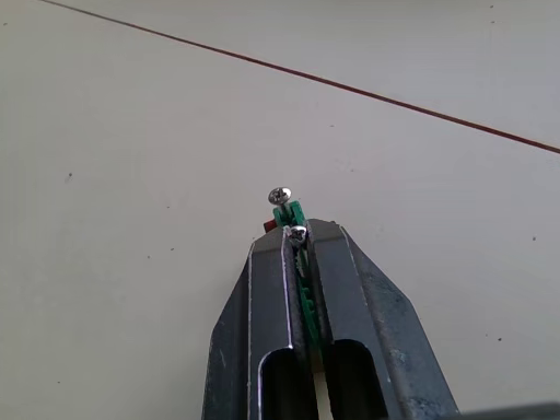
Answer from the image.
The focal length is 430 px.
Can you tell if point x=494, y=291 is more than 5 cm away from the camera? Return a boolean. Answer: True
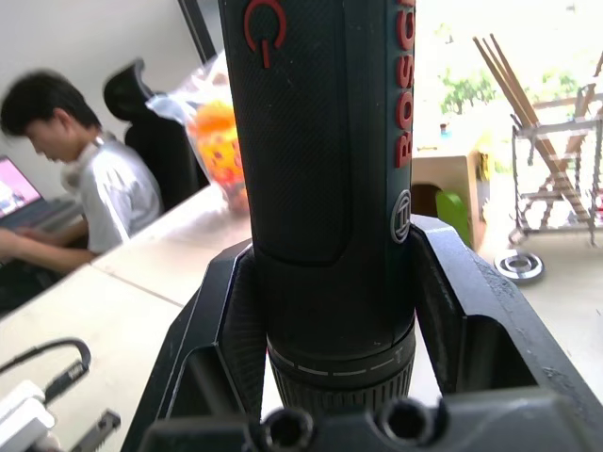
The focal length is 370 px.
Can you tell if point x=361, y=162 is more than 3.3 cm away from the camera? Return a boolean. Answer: True
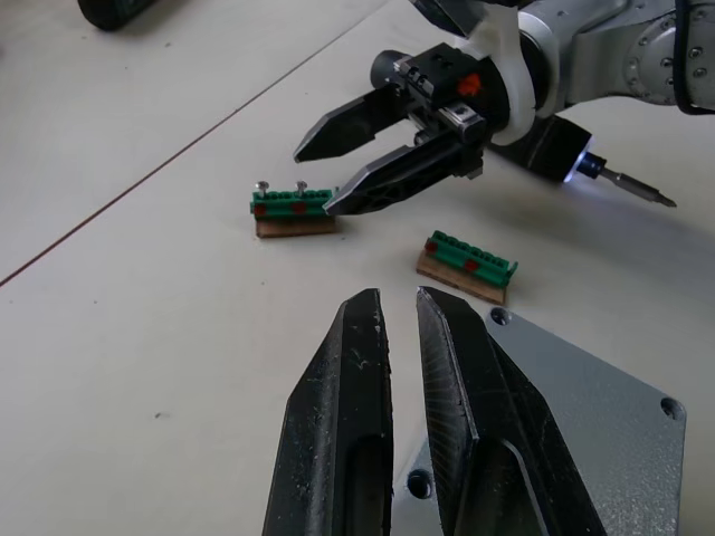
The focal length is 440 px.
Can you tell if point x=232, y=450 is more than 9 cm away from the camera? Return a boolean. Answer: True
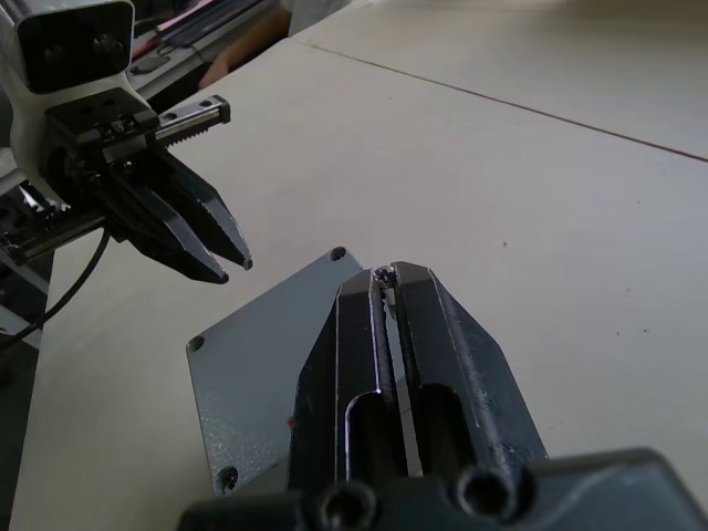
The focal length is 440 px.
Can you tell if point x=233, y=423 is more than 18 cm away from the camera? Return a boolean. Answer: False
